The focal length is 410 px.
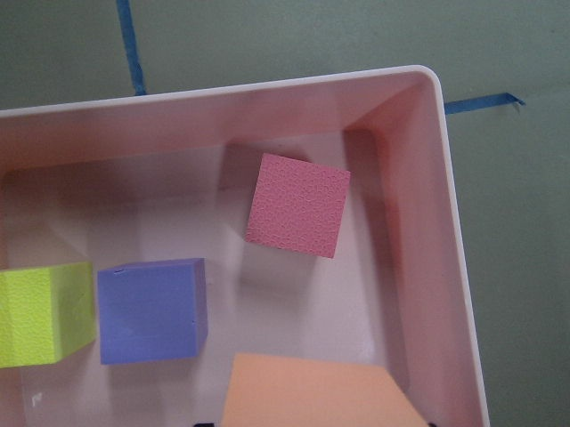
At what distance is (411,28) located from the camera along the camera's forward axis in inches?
14.11

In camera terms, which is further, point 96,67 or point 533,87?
point 533,87

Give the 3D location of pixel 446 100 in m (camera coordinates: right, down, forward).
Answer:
(0.139, -0.100, 0.356)

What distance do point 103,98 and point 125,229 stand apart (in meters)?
0.108

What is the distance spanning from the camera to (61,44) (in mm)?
336

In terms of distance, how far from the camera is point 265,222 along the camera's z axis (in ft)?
0.905

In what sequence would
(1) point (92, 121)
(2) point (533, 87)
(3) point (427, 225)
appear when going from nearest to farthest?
(1) point (92, 121) → (3) point (427, 225) → (2) point (533, 87)

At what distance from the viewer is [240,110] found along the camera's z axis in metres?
0.271

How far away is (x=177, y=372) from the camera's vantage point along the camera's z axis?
12.78 inches

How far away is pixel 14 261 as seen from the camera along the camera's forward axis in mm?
321

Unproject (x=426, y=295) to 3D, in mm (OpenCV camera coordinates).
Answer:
(99, 56, 292)

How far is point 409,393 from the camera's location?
33.8 centimetres

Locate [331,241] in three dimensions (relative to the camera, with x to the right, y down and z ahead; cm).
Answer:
(3.1, 1.7, 27.8)

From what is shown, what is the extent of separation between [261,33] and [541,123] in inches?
10.03

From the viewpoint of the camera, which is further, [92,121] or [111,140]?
[111,140]

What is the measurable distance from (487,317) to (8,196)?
400 millimetres

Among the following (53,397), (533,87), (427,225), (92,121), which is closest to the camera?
(92,121)

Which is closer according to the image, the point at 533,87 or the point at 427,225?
the point at 427,225

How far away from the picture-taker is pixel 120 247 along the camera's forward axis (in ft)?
1.073

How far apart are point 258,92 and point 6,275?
197 mm

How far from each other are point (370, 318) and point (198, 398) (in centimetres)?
15.0

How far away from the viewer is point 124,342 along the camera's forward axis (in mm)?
264

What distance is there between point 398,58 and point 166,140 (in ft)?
0.681
